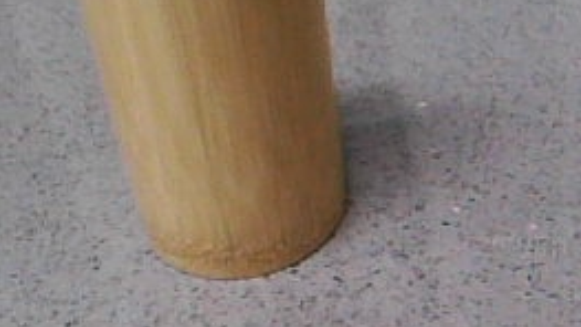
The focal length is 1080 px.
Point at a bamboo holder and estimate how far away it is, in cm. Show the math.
Position in the image: (208, 51)
Opposite edges: (104, 86), (330, 58)
Span in pixels = √((330 − 104)² + (86 − 58)²) = 228 px
True span ≈ 7.5 cm
Distance from the camera = focal length × true span / span in pixels = 1080 × 7.5 / 228 = 35.5 cm
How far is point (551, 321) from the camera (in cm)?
38.3
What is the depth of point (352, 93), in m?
0.498
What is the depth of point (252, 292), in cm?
39.7
